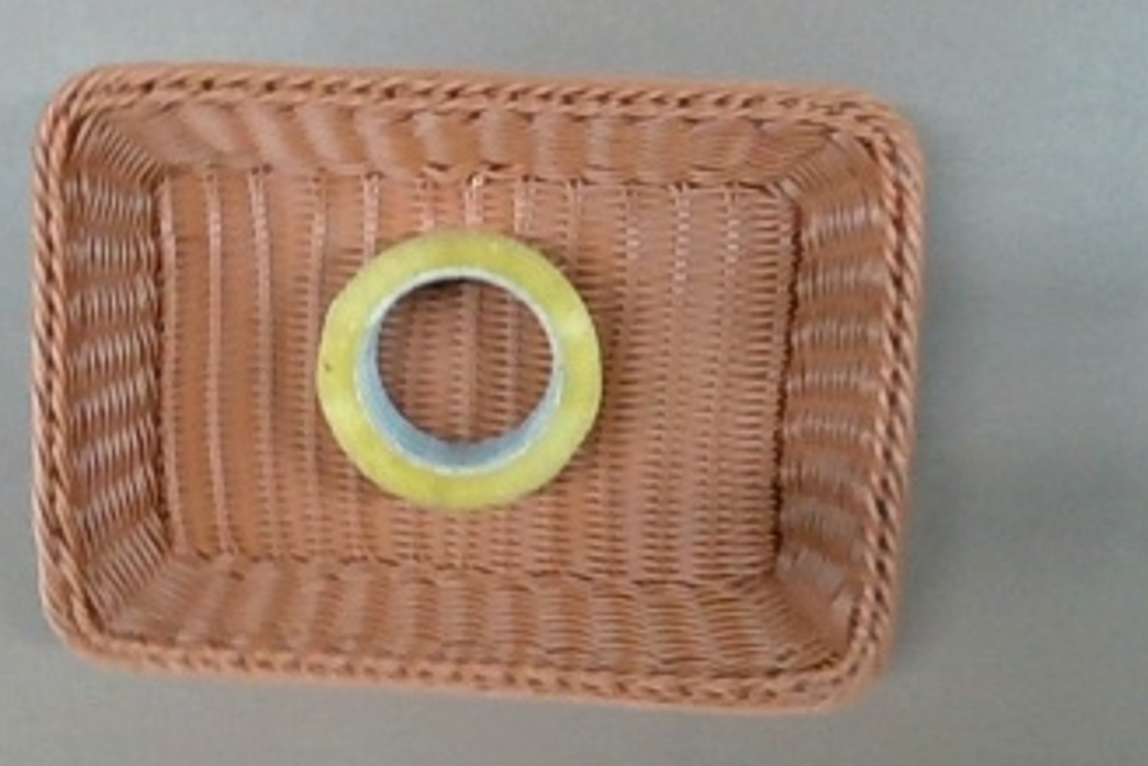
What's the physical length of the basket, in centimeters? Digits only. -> 34.3
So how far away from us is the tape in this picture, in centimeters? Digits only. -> 55.2
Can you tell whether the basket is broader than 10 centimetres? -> Yes
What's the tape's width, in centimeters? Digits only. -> 11.4
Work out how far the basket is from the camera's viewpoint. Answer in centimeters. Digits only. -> 58.9
